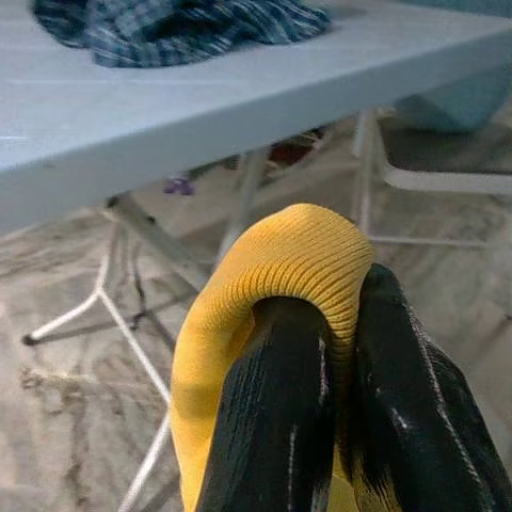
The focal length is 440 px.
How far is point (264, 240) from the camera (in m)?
0.08
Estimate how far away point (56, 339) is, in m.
1.02
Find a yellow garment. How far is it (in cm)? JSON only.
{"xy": [304, 253], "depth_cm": 7.5}
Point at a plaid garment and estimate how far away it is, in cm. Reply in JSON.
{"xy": [126, 32], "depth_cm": 40.1}
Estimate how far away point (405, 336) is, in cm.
6.7
